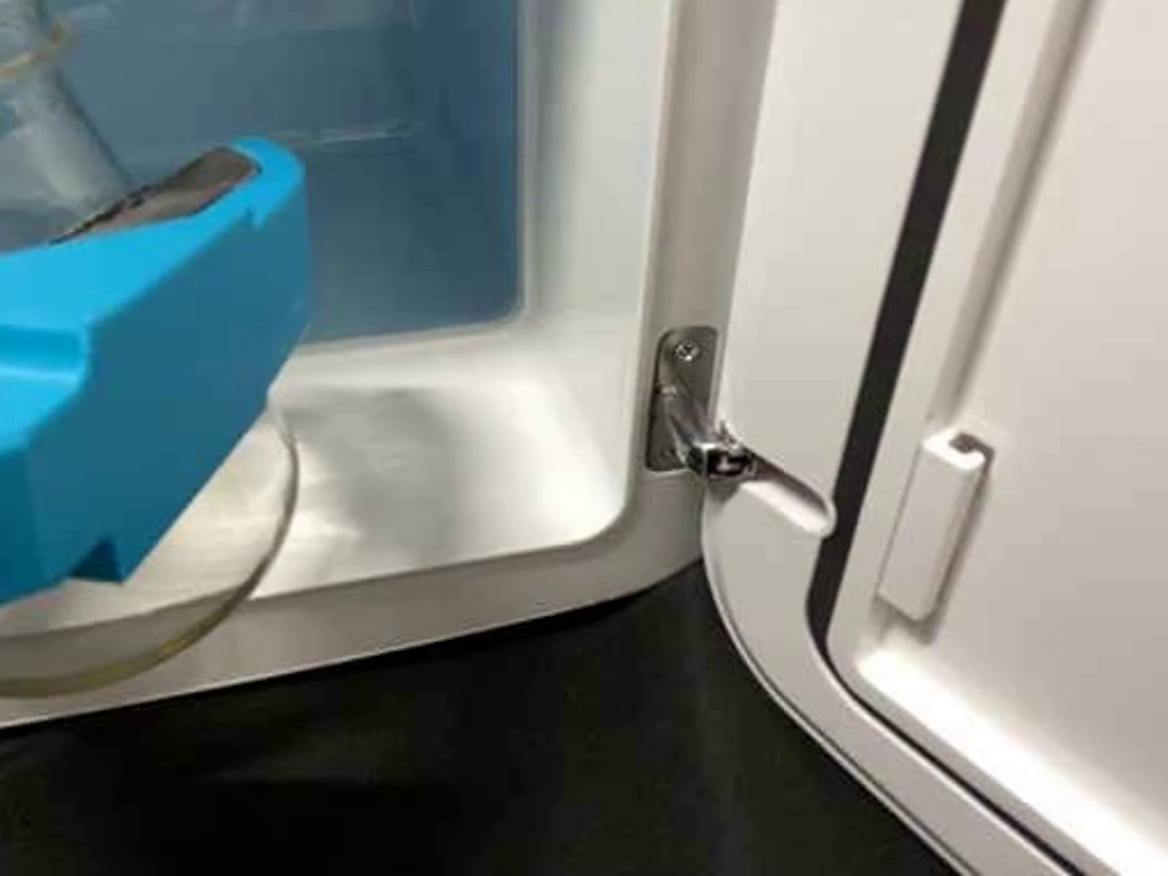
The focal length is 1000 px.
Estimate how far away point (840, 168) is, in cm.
14.6
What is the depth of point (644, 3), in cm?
16.2
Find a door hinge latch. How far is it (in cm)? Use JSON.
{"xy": [690, 440], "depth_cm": 18.9}
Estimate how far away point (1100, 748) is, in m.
0.15
